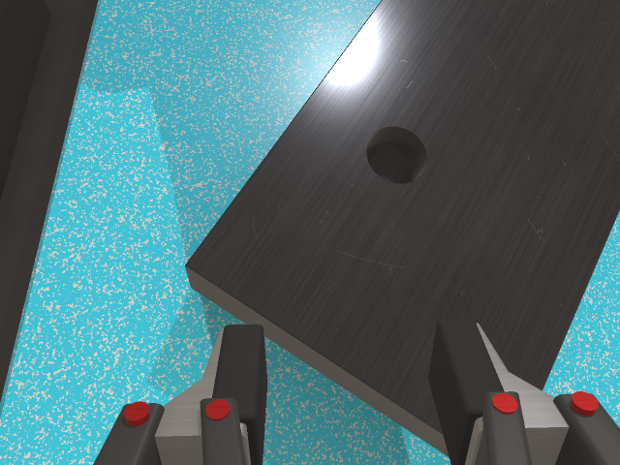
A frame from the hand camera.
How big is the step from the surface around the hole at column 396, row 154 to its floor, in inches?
0.6 inches
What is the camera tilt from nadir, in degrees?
19°
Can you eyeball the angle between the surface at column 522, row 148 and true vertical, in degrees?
90°
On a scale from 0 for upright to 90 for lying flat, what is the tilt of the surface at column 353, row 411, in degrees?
90°
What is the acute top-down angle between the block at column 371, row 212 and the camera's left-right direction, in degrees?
58°
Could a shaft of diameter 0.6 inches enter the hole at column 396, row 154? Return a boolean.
true
